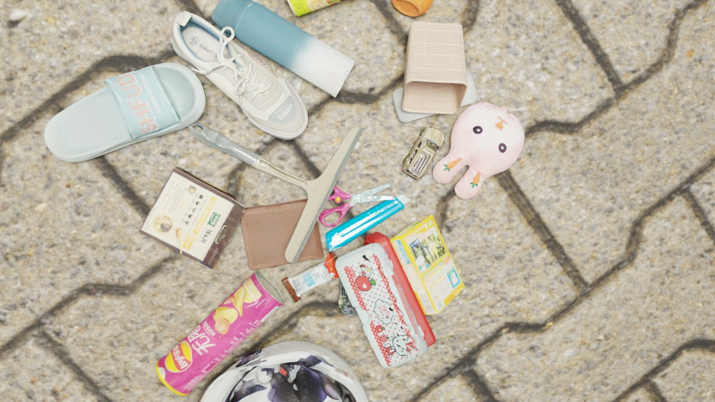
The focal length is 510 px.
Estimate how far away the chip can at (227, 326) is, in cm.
80.5
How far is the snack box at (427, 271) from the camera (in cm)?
83.0
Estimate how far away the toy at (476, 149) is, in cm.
83.6
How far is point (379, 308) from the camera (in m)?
0.766
